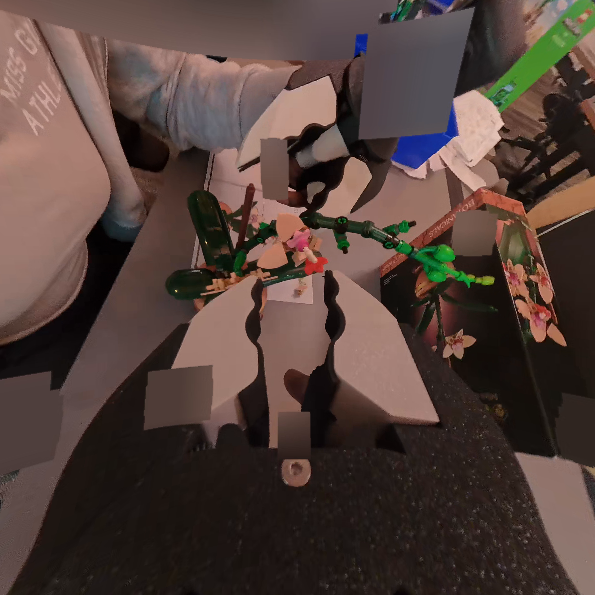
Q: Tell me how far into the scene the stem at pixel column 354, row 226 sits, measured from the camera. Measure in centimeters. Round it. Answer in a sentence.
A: I'd estimate 15 cm.
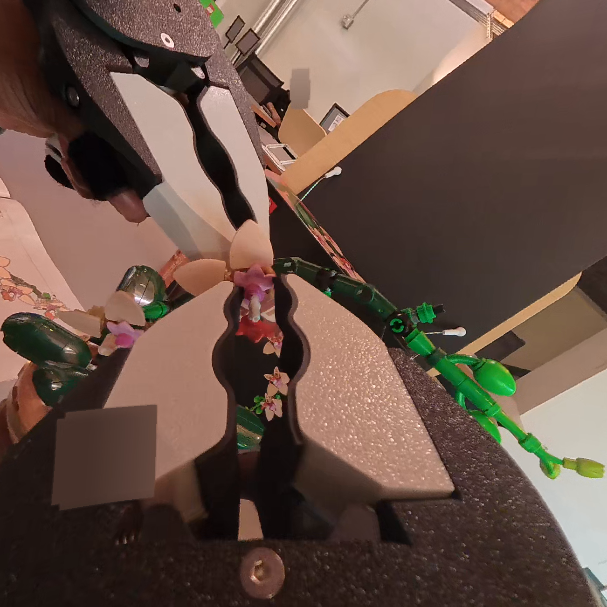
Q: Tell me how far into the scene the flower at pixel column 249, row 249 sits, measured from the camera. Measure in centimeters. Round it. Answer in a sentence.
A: I'd estimate 14 cm.
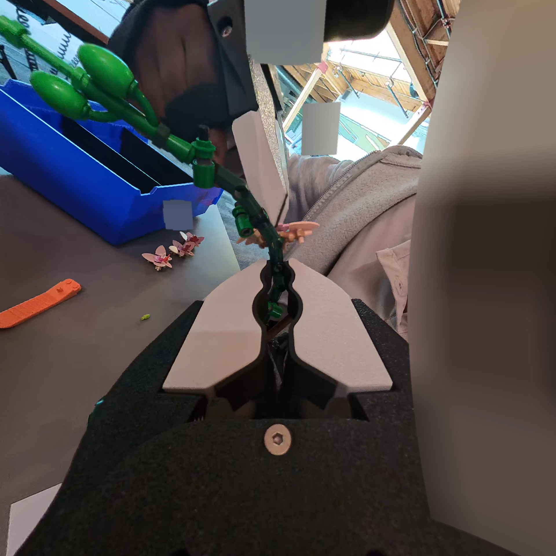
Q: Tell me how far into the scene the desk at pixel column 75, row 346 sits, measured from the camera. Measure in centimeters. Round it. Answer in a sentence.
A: I'd estimate 22 cm.
